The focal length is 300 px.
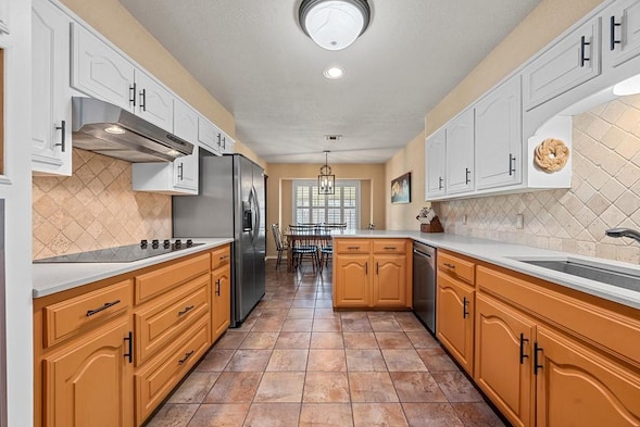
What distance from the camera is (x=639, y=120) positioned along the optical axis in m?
1.35

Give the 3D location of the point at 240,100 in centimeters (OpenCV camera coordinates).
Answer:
(-87, -126, 331)

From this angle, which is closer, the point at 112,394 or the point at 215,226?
the point at 112,394

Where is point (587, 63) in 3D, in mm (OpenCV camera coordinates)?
(1247, -700, 1339)

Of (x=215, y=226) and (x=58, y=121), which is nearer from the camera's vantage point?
(x=58, y=121)

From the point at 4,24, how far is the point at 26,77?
13cm

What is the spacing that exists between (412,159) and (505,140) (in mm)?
3168

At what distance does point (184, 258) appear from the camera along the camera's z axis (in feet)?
6.38

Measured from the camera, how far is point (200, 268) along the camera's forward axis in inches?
85.5

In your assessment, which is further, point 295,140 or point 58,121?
point 295,140

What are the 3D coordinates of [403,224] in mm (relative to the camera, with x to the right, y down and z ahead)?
(1617, 206, 5641)

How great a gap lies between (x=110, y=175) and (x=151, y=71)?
2.61 ft

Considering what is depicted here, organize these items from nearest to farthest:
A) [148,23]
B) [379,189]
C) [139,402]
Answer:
[139,402], [148,23], [379,189]

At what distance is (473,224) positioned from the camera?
2.92 m

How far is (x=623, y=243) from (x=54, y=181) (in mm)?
2982

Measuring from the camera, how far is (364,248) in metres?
3.32

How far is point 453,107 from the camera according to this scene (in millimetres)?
2991

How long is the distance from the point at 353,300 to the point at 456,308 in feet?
4.73

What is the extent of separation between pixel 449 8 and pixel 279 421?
2.59 meters

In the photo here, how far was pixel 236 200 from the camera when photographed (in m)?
2.88

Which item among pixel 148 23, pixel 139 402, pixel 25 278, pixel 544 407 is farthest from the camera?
pixel 148 23

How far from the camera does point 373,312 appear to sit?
3336mm

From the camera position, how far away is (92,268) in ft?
4.23
